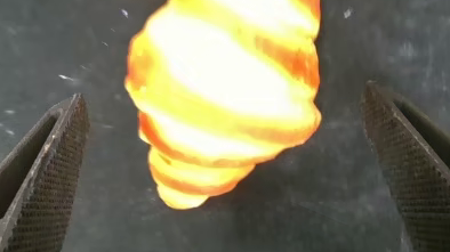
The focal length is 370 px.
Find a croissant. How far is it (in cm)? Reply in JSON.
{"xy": [222, 81], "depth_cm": 11.7}
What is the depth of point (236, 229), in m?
0.209
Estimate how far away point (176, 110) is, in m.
0.118
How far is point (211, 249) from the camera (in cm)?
21.2
